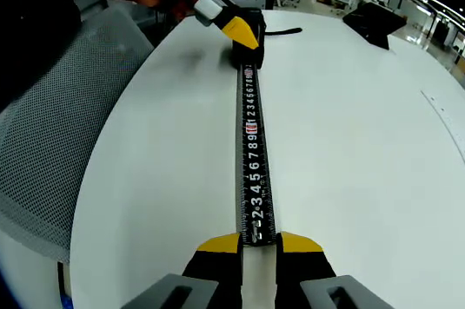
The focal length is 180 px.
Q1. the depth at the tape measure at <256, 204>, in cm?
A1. 12 centimeters.

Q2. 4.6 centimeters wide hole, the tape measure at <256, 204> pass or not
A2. Yes.

